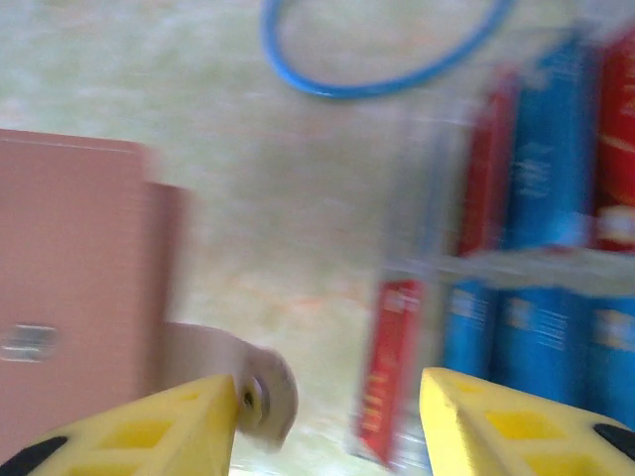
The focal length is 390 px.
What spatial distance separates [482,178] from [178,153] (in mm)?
227

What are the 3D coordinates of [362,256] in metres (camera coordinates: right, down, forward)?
(0.026, 0.011, 0.241)

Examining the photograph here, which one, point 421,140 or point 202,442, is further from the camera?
point 421,140

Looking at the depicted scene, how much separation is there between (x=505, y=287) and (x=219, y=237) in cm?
18.9

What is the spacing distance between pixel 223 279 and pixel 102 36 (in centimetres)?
27.6

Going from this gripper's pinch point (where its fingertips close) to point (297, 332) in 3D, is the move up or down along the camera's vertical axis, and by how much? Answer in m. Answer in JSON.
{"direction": "down", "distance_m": 0.022}

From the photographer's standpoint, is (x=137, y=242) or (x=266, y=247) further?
(x=266, y=247)

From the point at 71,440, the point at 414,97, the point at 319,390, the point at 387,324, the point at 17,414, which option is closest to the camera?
the point at 71,440

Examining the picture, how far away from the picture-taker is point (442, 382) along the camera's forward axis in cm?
8.1

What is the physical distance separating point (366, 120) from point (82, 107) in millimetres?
262

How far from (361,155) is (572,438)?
0.215m

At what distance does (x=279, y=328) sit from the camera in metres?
0.245

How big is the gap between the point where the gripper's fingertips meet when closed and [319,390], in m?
0.147

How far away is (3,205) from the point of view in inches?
3.78

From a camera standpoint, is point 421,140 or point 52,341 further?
point 421,140

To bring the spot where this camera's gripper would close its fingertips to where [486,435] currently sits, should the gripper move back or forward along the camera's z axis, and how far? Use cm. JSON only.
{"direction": "back", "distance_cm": 3.1}

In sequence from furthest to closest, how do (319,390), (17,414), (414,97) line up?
(414,97) > (319,390) > (17,414)

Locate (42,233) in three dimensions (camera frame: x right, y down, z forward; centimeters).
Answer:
(-7.1, -0.1, 9.8)

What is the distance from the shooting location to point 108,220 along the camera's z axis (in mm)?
100

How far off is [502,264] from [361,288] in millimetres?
100

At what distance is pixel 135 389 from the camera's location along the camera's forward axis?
101 mm

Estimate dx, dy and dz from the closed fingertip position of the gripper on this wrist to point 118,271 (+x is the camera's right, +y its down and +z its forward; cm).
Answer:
(-5.5, -2.8, 0.8)

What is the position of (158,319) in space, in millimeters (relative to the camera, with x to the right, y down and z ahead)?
(-46, 23, 108)

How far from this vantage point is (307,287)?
246mm

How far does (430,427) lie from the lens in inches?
3.42

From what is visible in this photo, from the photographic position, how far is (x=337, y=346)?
0.762ft

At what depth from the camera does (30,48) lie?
1.269 ft
